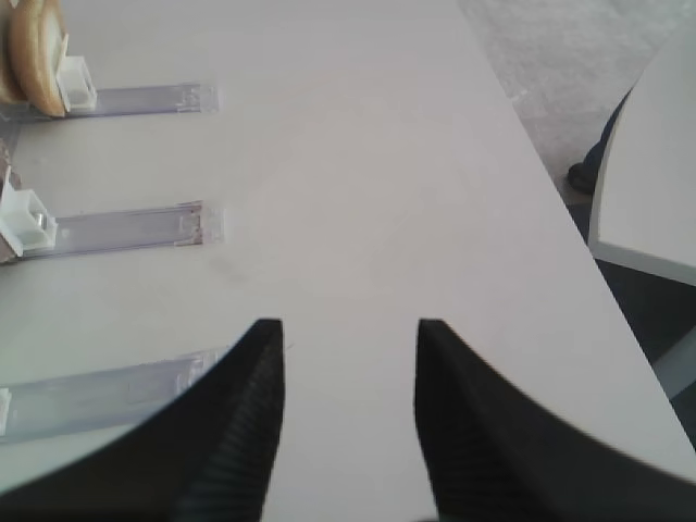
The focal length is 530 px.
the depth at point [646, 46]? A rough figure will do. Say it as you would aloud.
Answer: one thousand nine hundred twenty-eight millimetres
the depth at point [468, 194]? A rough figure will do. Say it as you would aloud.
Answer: four hundred one millimetres
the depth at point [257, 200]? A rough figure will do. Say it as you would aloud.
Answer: three hundred seventy-five millimetres
